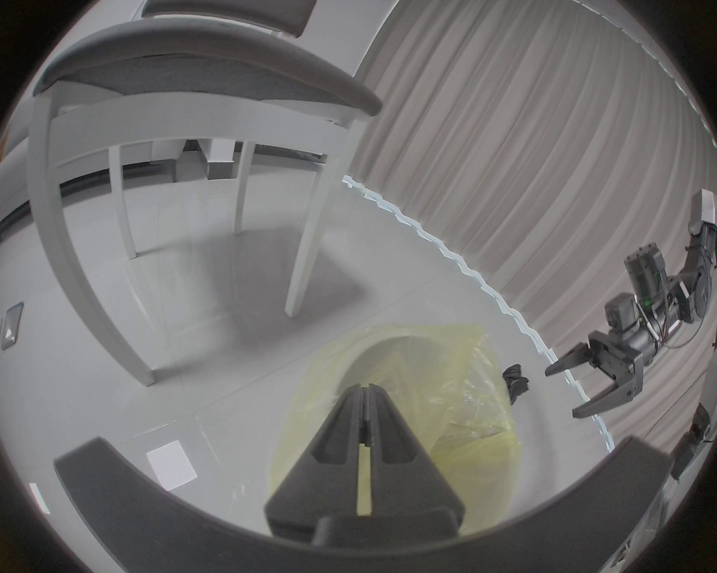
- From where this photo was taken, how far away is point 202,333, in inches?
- Around 12.6 in.
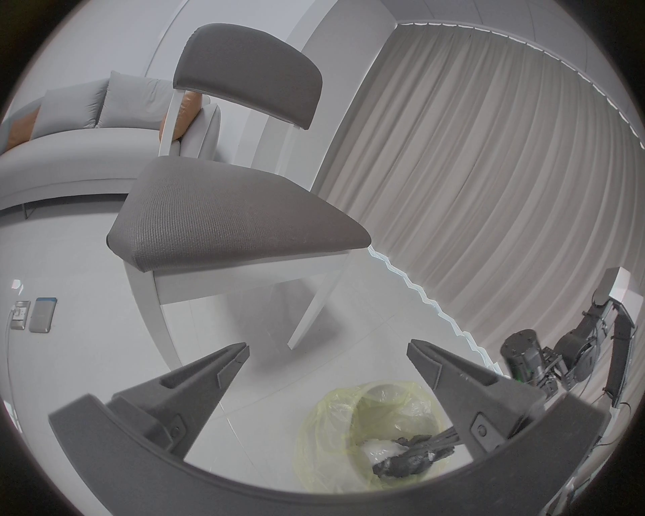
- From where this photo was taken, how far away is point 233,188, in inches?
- Around 9.3 in.
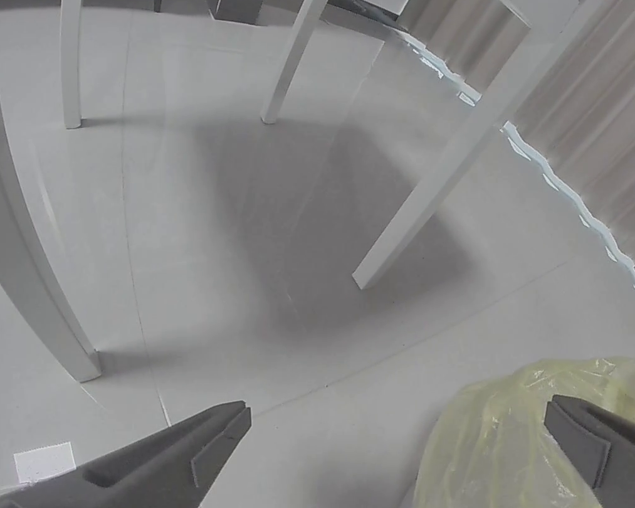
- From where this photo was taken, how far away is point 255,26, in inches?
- Around 35.4 in.
